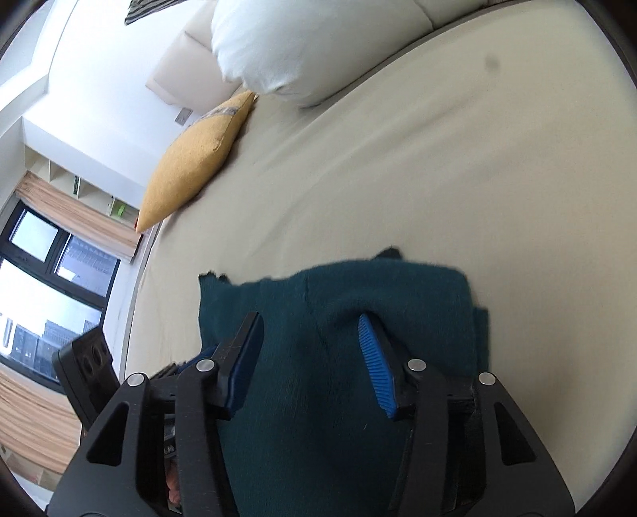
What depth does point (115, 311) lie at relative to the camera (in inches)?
72.64

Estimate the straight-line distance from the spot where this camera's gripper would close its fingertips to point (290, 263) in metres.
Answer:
0.065

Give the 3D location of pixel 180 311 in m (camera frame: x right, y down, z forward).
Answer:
(-0.188, 0.073, 0.307)

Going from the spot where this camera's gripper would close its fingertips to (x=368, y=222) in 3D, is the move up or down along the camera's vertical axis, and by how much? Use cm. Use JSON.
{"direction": "up", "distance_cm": 6.0}

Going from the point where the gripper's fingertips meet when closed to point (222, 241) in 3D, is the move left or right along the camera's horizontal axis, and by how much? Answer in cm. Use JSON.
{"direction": "left", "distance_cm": 11.4}

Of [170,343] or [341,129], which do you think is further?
[170,343]

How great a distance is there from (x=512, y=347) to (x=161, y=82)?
6.473 feet

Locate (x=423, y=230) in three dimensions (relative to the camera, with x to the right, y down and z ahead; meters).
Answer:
(0.058, -0.016, 0.119)

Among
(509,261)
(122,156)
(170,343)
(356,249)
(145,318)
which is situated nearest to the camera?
(509,261)

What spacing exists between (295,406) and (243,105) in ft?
2.268

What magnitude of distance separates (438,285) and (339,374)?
68 millimetres

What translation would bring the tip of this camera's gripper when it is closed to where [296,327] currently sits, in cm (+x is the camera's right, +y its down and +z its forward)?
(-1.1, 0.5, 1.6)

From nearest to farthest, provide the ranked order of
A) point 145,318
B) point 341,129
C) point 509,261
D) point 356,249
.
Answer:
point 509,261 < point 356,249 < point 341,129 < point 145,318

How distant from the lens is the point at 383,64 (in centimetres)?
23.2

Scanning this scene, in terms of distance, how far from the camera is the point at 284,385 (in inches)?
5.22

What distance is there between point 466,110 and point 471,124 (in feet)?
0.056

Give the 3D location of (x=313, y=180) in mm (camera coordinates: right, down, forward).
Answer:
(0, -69, 206)

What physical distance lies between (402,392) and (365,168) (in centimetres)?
15.0

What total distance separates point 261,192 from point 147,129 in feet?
6.676

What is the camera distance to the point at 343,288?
0.134 meters

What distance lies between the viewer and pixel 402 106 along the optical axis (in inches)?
6.53

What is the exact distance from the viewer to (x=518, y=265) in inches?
3.10

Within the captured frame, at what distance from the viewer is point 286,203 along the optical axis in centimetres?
22.0

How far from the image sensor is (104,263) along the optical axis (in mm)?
1965

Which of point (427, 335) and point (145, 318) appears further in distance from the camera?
point (145, 318)

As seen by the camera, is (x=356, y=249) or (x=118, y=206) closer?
(x=356, y=249)

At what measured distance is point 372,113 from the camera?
7.38 inches
